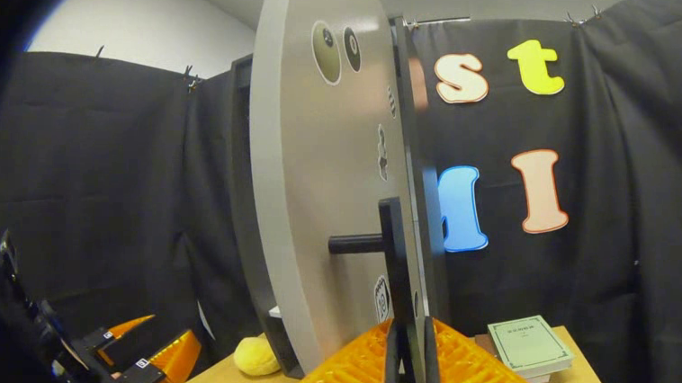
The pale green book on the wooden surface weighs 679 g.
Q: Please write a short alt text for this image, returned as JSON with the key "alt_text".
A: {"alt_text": "Orange gripper fingers at the black handle of an open grey door with eye stickers, in front of black curtains with colourful letters"}
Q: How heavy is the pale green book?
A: 679 g
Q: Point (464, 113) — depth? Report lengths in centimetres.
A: approximately 83.0 centimeters
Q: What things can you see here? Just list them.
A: Grey door, black handle, stickers, orange gripper fingers, black curtains, clips, colourful letters, pale green book, yellow object, wooden surface
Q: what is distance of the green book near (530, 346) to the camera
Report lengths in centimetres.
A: approximately 46.5 centimeters
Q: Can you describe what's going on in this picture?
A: Orange ribbed gripper fingers are at a black bar handle on a grey door that stands open and is decorated with stickers, including a pair of eyes. Behind it, black curtains hang with large colourful letters on them, and a pale green book and something yellow rest on a wooden surface. Another gripper with orange fingers is visible at the lower left.
